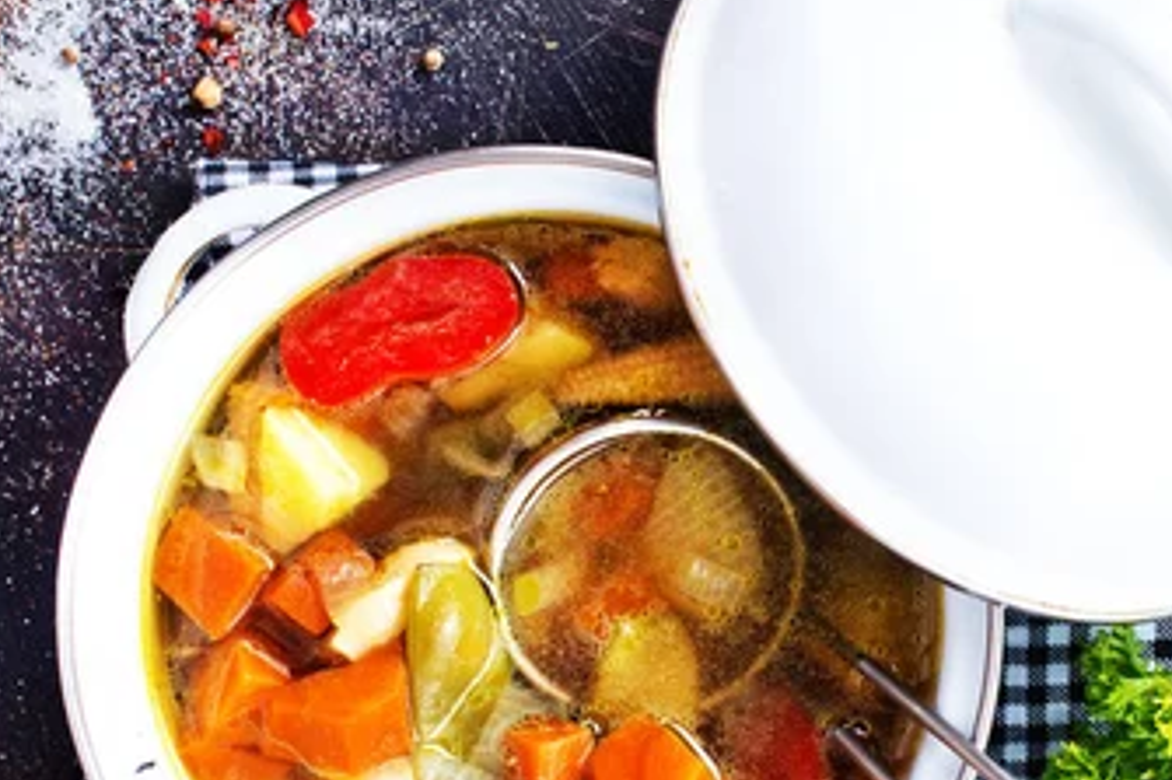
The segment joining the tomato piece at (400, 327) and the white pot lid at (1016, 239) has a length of 13.6 centimeters.
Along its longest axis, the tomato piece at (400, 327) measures 4.4 centimeters.
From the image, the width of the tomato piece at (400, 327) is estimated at 2.1 centimeters.
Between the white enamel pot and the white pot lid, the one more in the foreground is the white pot lid.
